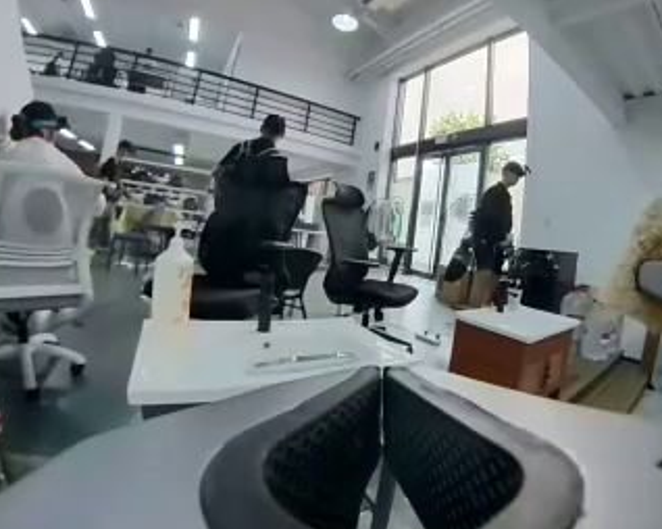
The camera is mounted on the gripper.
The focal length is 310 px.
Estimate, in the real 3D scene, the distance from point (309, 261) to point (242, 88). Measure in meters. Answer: roughly 5.62 m
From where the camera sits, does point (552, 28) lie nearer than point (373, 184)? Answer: yes
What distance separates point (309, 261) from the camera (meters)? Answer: roughly 1.89 m
